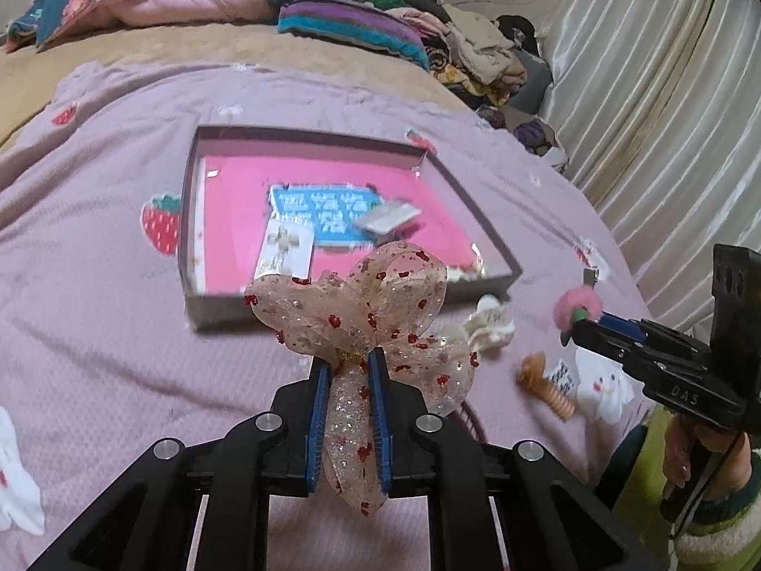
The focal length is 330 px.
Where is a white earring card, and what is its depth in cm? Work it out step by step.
Pixel: (286, 250)
Edge pixels: (261, 248), (311, 257)
Size in pixels = sqrt((311 - 261)**2 + (257 - 248)**2) = 51 px
Actual size ~ 4.1 cm
Depth = focal length * actual size / size in pixels = 330 * 4.1 / 51 = 26.5 cm
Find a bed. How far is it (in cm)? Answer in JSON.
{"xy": [77, 269], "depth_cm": 19.4}
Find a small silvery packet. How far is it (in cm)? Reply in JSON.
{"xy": [387, 216], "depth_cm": 31.5}
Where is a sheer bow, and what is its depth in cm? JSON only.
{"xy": [347, 304], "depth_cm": 13.4}
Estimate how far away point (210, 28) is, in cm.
79.1
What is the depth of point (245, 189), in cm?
31.0
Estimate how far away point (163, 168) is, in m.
0.288
